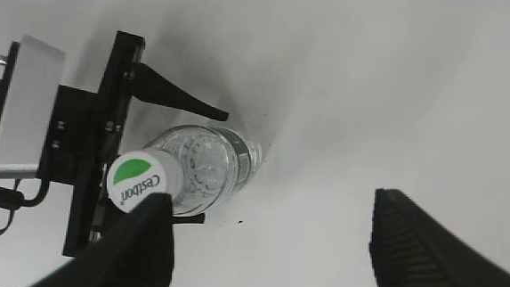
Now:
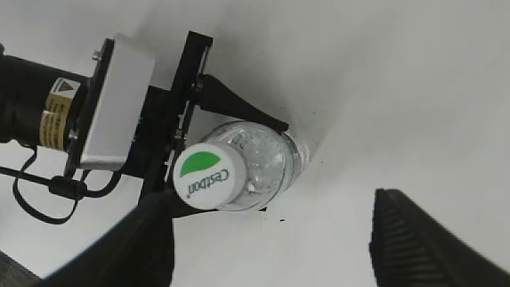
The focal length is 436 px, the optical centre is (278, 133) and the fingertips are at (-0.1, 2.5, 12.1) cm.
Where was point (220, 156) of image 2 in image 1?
[150, 162]
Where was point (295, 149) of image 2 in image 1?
[244, 149]
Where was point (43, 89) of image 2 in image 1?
out of view
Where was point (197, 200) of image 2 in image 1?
[130, 207]
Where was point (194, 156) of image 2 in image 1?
[127, 163]
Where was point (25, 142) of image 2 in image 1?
out of view
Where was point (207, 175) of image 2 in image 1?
[139, 181]
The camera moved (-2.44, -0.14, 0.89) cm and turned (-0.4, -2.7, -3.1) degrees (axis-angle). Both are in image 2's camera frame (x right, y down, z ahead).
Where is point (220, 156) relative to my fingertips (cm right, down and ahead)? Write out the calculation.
Same point in image 1: (150, 162)
Lens distortion: small
Without the rotation = (150, 162) rotated by (0.4, 2.7, 3.1) degrees = (171, 152)
Shift in x = 171 - 220 = -49 px
Pixels from centre = 171 - 278 = -107 px
Depth = (focal length * move right - pixels from centre * move ahead) / shift = (436 * (-2.44) - (-107) * 0.89) / (-49) = (-1063.84 - (-95.23)) / (-49) = -968.61 / (-49) = 19.8 cm
Right of the camera = (x - centre x) * depth / focal length = (220 - 278) * 19.8 / 436 = -2.6 cm
Down from the camera = (y - centre y) * depth / focal length = (156 - 133) * 19.8 / 436 = 1.0 cm
Offset = (right, down, depth) - fingertips = (-2.6, 1.0, 19.8) - (-0.1, 2.5, 12.1) = (-2.5, -1.5, 7.7) cm
Is that point where the fingertips would close? no
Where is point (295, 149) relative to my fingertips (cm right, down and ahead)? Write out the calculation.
Same point in image 1: (244, 149)
Lens distortion: small
Without the rotation = (244, 149) rotated by (0.4, 2.7, 3.1) degrees = (264, 145)
Shift in x = 264 - 295 = -31 px
Pixels from centre = 264 - 278 = -14 px
Depth = (focal length * move right - pixels from centre * move ahead) / shift = (436 * (-2.44) - (-14) * 0.89) / (-31) = (-1063.84 - (-12.46)) / (-31) = -1051.38 / (-31) = 33.9 cm
Right of the camera = (x - centre x) * depth / focal length = (295 - 278) * 33.9 / 436 = 1.3 cm
Down from the camera = (y - centre y) * depth / focal length = (149 - 133) * 33.9 / 436 = 1.2 cm
Offset = (right, down, depth) - fingertips = (1.3, 1.2, 33.9) - (-0.1, 2.5, 12.1) = (1.4, -1.3, 21.8) cm
Is that point where the fingertips would close? no
